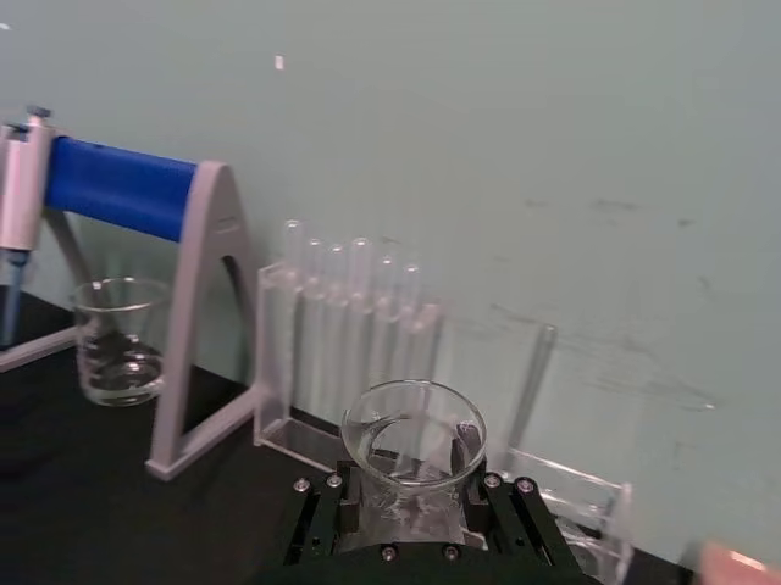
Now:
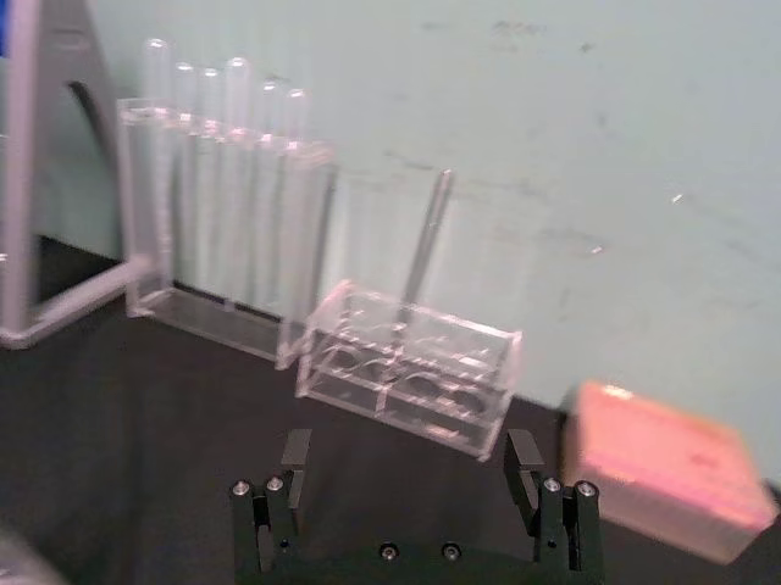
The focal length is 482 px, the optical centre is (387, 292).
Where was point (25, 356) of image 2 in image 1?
[171, 488]
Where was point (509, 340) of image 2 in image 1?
[618, 491]
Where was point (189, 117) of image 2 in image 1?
[316, 281]
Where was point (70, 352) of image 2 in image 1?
[207, 485]
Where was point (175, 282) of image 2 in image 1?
[292, 408]
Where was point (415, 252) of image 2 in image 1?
[518, 396]
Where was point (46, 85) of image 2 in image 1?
[208, 264]
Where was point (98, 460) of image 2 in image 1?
out of view
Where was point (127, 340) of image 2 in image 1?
[253, 472]
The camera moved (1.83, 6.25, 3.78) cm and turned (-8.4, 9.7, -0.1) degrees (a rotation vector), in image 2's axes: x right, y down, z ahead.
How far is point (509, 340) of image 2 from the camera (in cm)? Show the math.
Same point in image 1: (618, 491)
Lens distortion: small
Corrected for the turn = (618, 491) rotated by (8.4, -9.7, 0.1) degrees = (516, 403)
Parallax in y = 403 - 340 = 63 px
Pixels from centre = 403 - 292 = 111 px
Depth = (focal length · move down - pixels from centre · move ahead) / parallax = (482 · 6.25 - 111 · 3.78) / 63 = (3012.5 - 419.58) / 63 = 2592.92 / 63 = 41.2 cm
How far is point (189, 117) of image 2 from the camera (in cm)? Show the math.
Same point in image 1: (316, 281)
Lens distortion: small
Corrected for the turn = (316, 281) rotated by (8.4, -9.7, 0.1) degrees = (228, 207)
Parallax in y = 207 - 117 = 90 px
Pixels from centre = 207 - 292 = -85 px
Depth = (focal length · move down - pixels from centre · move ahead) / parallax = (482 · 6.25 - (-85) · 3.78) / 90 = (3012.5 - (-321.3)) / 90 = 3333.8 / 90 = 37.0 cm
